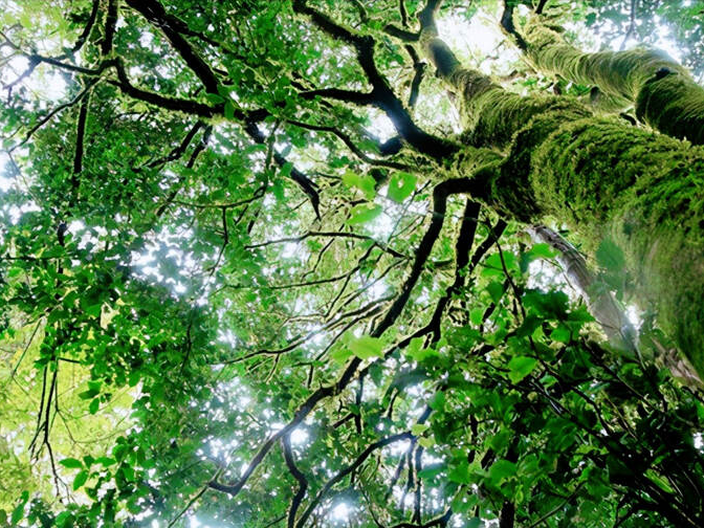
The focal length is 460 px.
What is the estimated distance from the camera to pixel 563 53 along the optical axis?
4611 millimetres

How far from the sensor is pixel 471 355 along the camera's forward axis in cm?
132

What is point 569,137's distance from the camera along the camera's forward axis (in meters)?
2.07

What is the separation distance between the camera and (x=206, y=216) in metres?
3.01

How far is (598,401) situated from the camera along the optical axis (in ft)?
5.28

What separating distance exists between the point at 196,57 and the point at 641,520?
3.49 m

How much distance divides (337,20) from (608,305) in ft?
15.7

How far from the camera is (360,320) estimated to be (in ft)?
14.7

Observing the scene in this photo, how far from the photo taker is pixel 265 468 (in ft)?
12.5

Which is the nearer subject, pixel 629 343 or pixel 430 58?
pixel 629 343

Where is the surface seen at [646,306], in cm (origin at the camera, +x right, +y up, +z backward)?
(78, -11, -125)

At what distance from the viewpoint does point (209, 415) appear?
3.55 m

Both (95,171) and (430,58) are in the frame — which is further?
(430,58)

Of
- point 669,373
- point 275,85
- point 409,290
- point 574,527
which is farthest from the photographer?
point 409,290

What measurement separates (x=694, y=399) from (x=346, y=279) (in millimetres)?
3470

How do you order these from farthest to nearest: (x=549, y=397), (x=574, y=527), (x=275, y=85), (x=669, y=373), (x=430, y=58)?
1. (x=430, y=58)
2. (x=275, y=85)
3. (x=574, y=527)
4. (x=669, y=373)
5. (x=549, y=397)

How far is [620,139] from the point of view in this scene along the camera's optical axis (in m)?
1.77

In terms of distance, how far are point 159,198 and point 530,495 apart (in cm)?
259

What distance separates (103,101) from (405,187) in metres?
3.83

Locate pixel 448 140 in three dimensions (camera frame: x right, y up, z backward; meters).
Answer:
(0.80, 1.02, -3.83)

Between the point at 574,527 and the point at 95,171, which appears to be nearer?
the point at 574,527

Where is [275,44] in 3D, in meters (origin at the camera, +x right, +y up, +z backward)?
(-0.45, 1.28, -2.65)

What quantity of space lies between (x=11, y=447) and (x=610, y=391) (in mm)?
6502
